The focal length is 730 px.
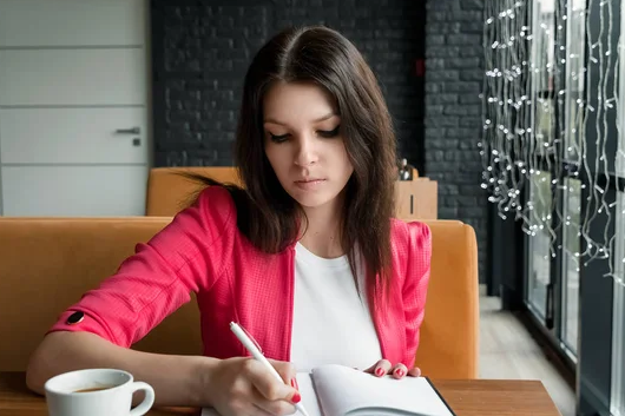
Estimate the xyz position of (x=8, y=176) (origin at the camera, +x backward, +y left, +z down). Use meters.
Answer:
(-5.14, 2.15, -0.23)

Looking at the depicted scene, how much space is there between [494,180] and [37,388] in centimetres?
383

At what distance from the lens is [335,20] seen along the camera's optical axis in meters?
5.02

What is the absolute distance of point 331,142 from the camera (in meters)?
1.08

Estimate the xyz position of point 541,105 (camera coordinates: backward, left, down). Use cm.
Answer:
(-340, -108, -48)

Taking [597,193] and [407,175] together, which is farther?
[407,175]

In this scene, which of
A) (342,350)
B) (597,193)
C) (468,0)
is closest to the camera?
(342,350)

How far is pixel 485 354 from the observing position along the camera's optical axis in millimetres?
3309

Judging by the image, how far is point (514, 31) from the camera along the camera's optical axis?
12.7 ft

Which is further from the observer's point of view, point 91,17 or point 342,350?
point 91,17

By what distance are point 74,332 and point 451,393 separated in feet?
1.58

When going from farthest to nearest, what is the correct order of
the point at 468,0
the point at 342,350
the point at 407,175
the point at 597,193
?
1. the point at 468,0
2. the point at 407,175
3. the point at 597,193
4. the point at 342,350

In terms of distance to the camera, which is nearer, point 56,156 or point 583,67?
point 583,67

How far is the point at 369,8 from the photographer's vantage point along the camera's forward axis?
16.4ft

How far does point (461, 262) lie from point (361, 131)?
1.40 feet

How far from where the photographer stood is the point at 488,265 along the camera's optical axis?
15.4ft

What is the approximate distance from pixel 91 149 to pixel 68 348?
4436mm

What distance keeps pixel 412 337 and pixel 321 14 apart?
4073 millimetres

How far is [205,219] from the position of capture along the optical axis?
1139 mm

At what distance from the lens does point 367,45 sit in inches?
197

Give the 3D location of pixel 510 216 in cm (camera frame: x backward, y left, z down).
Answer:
(-436, -119, 5)

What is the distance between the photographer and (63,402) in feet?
2.17

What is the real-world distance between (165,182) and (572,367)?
183cm
